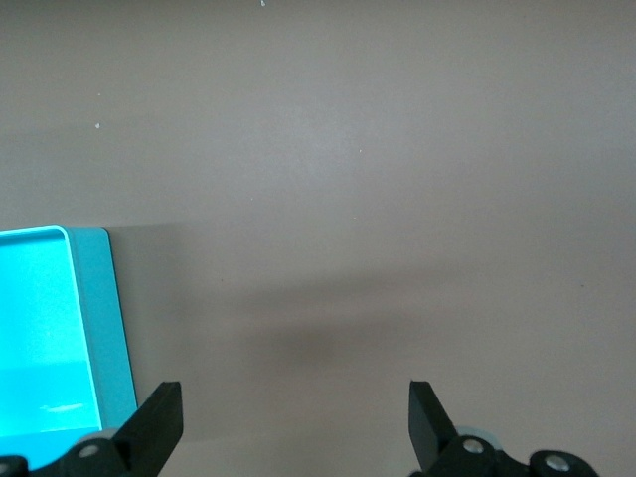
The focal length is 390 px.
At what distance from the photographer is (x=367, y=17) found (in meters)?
0.52

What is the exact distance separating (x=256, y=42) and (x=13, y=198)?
0.42 metres

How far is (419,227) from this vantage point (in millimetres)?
554

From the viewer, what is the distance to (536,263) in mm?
558

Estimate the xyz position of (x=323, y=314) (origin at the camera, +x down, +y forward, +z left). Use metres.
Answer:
(0.106, 0.569, -0.003)

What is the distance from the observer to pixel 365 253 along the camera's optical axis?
55.9cm

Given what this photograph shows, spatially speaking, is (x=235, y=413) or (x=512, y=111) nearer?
(x=512, y=111)

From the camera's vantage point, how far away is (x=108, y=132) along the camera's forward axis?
1.782 ft

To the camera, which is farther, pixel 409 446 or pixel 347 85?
pixel 409 446

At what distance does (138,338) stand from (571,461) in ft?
1.95

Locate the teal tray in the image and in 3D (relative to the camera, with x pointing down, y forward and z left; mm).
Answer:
(60,338), at (144, 577, 395)

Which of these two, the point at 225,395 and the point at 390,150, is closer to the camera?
the point at 390,150

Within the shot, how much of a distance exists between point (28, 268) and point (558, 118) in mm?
796

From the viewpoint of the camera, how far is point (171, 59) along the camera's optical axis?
0.53m

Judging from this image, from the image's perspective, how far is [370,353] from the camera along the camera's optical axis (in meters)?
0.57

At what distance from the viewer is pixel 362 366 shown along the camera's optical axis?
0.58 meters

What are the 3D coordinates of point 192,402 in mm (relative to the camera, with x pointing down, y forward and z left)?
(245, 586, 197)

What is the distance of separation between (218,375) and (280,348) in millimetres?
105
